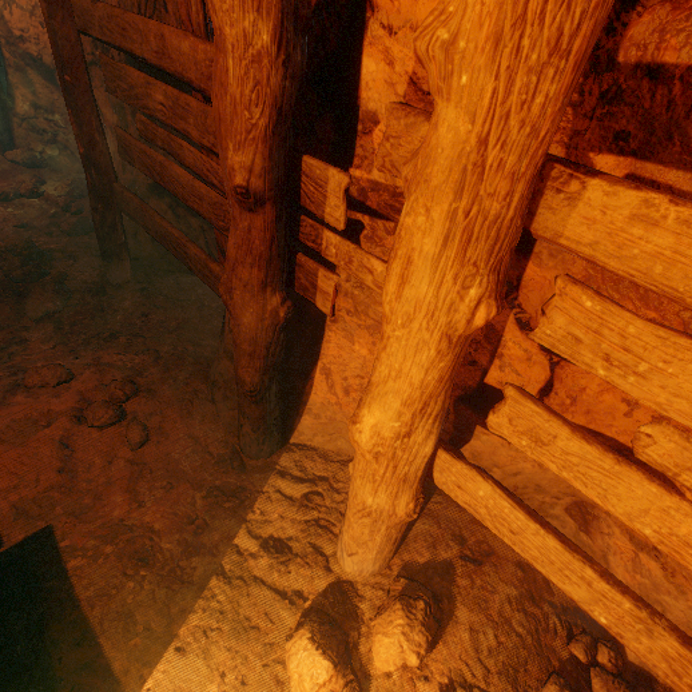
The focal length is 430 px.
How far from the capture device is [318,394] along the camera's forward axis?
121 inches

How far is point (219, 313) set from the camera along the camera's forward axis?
4.36 meters

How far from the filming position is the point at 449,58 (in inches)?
37.9

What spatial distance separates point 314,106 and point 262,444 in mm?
2148

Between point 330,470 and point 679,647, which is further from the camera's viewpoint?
point 330,470

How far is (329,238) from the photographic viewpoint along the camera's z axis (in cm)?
205

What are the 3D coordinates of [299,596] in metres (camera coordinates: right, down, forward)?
(-0.25, 1.43, 2.47)

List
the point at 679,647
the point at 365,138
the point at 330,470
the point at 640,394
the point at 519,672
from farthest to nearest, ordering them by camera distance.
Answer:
the point at 330,470, the point at 519,672, the point at 365,138, the point at 679,647, the point at 640,394

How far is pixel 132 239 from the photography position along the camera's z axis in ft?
15.9

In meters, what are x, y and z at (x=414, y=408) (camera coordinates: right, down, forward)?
(0.27, 0.24, 1.63)

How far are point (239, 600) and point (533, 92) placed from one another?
2674 mm

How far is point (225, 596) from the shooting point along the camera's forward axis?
2.43 metres

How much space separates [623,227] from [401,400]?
902 mm

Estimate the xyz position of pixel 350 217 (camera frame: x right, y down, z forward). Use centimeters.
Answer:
(3, -73, 241)

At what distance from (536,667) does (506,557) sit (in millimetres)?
540

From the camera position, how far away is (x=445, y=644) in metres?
2.27

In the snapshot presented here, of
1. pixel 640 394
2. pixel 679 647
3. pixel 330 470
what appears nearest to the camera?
pixel 640 394

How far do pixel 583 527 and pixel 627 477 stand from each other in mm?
1449

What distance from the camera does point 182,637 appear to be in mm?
2234

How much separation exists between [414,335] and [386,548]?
1469mm

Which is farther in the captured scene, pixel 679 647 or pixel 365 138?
pixel 365 138

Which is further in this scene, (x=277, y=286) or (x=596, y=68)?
(x=277, y=286)

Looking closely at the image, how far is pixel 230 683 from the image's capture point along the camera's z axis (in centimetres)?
212
